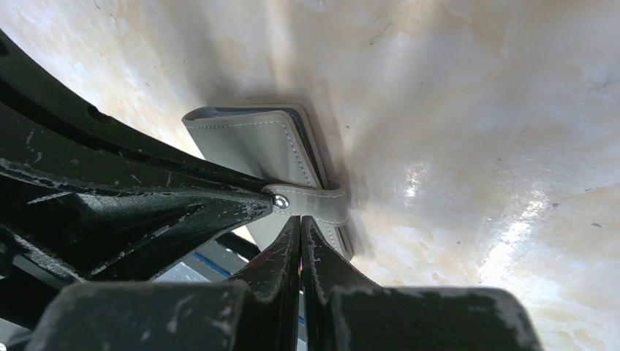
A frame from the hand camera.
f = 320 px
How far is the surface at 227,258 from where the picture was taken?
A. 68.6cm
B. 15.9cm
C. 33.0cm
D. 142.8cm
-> C
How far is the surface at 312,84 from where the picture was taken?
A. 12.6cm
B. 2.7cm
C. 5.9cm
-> A
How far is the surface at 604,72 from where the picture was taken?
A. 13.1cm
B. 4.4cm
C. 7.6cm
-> C
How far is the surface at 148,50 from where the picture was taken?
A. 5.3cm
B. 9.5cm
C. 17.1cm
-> C
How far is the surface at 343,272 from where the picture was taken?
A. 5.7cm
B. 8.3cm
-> B
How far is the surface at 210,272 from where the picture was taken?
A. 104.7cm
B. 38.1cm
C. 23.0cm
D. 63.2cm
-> B
